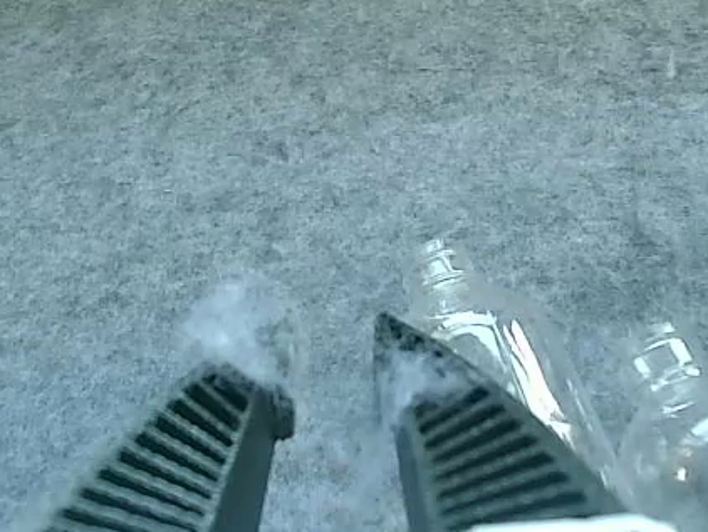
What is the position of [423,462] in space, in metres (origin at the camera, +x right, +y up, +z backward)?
(0.009, -0.026, -0.101)

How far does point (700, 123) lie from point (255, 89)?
148mm

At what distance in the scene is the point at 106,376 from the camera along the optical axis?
210 millimetres

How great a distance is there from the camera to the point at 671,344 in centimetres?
20.1

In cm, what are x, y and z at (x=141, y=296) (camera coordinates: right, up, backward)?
(-6.3, -0.9, -22.4)

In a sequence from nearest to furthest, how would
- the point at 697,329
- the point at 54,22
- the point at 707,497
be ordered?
the point at 707,497 < the point at 697,329 < the point at 54,22

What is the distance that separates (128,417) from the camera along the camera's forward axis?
0.203 m

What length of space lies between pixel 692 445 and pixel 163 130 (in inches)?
7.39

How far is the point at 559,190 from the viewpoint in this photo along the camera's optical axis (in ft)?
0.757

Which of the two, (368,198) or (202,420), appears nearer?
(202,420)

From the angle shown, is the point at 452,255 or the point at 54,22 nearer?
the point at 452,255

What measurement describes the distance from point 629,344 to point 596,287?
0.018 metres

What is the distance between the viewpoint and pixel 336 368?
20.5 cm

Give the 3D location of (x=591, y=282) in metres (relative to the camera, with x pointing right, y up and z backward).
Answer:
(0.066, -0.004, -0.213)

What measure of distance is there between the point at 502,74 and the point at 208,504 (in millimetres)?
206

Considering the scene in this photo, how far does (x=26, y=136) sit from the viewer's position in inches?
10.45

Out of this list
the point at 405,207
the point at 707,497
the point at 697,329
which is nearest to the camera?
the point at 707,497

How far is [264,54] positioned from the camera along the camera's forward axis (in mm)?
278

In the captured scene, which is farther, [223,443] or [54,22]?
[54,22]

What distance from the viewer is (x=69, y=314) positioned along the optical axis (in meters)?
0.222

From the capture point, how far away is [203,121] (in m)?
0.261

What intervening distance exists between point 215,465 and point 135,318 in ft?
0.427

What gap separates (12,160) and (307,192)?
10.7 cm
